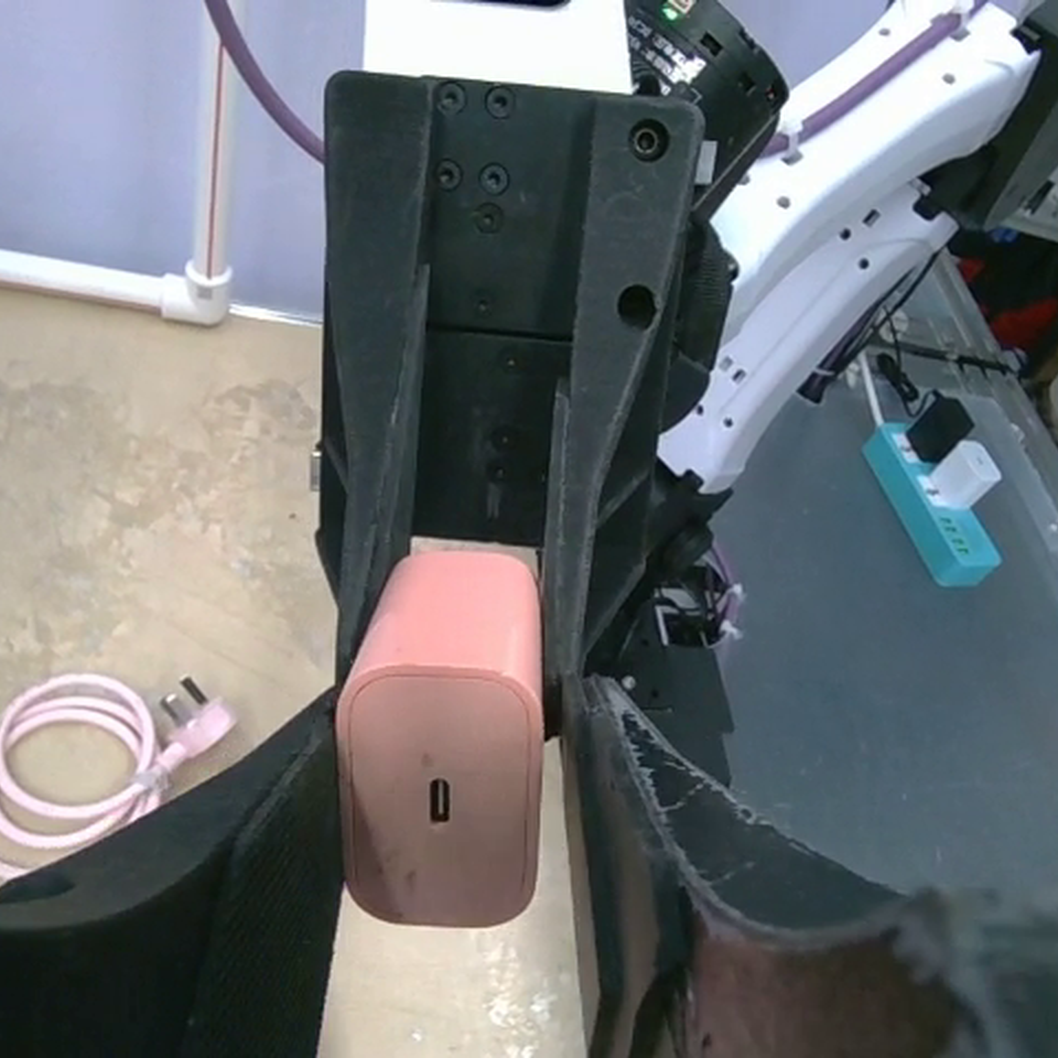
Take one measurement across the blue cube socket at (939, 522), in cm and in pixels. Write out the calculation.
True size: about 16.5 cm
Endpoints: (882, 426), (976, 583)
Apparent size = sqrt((976 - 882)^2 + (583 - 426)^2) = 183 px
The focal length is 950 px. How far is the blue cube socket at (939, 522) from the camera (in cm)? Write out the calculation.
Distance from the camera = focal length * true size / apparent size = 950 * 16.5 / 183 = 85.7 cm
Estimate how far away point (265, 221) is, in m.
0.752
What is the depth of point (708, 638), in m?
0.684
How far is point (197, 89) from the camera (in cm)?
65.2
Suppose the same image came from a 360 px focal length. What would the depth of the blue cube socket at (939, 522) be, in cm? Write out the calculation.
Distance from the camera = focal length * true size / apparent size = 360 * 16.5 / 183 = 32.5 cm
